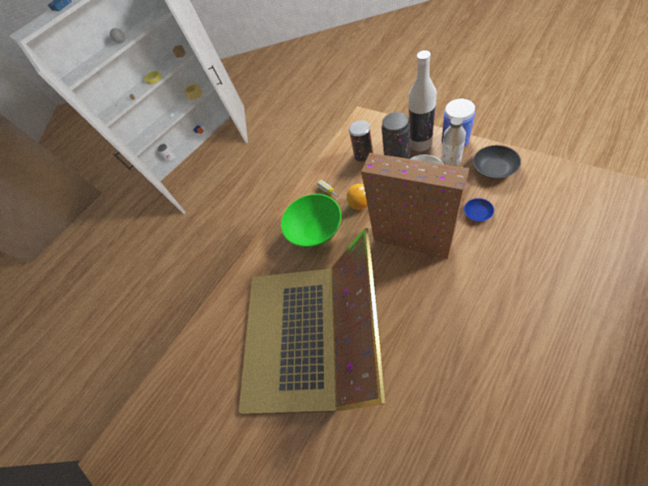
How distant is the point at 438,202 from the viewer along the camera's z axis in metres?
0.686

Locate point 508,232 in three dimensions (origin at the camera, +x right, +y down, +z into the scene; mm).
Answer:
(487, -27, 876)

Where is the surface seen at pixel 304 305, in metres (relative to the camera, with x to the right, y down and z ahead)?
(-0.053, 0.169, 0.891)

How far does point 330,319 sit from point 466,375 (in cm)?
33.6

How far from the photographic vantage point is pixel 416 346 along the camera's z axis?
79.0 centimetres

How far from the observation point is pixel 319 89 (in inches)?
98.77

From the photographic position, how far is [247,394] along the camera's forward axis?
0.810 m

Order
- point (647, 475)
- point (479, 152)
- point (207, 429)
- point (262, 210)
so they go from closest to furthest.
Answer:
point (647, 475) → point (207, 429) → point (479, 152) → point (262, 210)

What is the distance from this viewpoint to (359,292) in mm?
724

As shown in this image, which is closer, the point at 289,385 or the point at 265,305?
the point at 289,385

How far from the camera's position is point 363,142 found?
1031 mm

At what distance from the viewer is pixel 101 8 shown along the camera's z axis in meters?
1.813

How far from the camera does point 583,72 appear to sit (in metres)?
2.021

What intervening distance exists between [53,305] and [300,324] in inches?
78.94

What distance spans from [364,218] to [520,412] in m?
0.599

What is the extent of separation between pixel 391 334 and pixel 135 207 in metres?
2.166

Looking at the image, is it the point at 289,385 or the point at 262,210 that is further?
the point at 262,210

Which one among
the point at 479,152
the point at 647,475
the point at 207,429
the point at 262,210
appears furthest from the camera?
the point at 262,210

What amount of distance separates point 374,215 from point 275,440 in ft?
1.896

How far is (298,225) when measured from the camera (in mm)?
1026

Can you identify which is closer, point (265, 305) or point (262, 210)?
point (265, 305)

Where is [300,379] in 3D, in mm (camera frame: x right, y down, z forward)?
(-58, 329, 799)

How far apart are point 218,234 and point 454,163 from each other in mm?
1485
